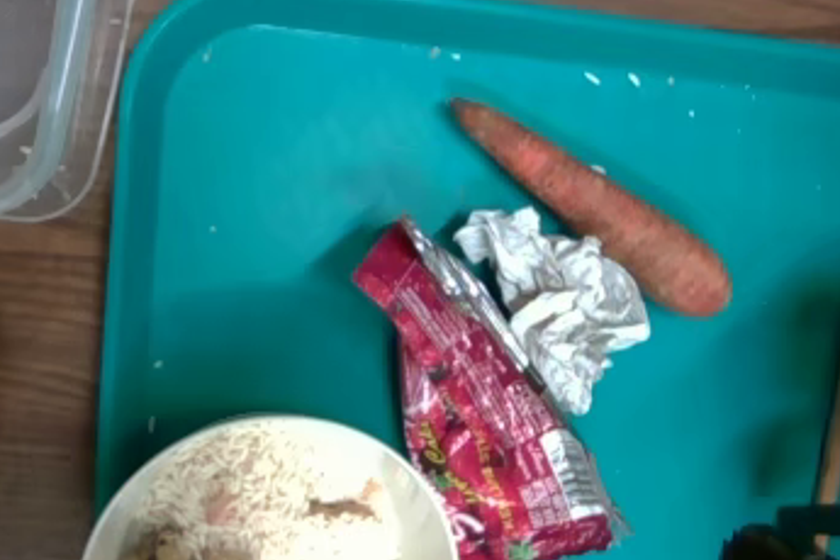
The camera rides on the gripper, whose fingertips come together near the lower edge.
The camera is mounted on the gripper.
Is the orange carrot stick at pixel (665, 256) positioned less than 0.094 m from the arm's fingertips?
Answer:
Nope
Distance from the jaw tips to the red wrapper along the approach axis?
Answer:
0.144 m
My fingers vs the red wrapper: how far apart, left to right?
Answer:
0.052 m right
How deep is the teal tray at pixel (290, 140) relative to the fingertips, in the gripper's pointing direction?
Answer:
0.200 m
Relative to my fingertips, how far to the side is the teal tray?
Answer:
0.019 m left
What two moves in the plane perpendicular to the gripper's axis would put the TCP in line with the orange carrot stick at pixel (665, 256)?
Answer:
0.113 m right and 0.044 m down
